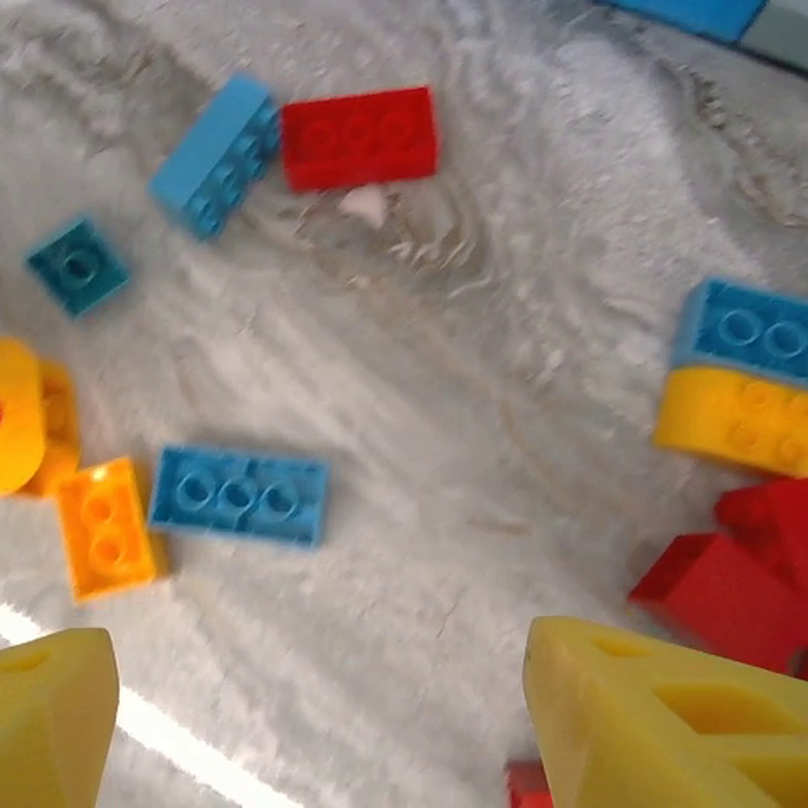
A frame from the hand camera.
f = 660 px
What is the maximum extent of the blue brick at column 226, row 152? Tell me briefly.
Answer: About 2.5 inches, I think.
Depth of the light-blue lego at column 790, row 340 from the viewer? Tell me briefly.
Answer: About 9.3 inches.
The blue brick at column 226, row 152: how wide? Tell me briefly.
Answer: Probably around 1.4 inches.
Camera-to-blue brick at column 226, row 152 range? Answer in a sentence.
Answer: I'd say 10.5 inches.
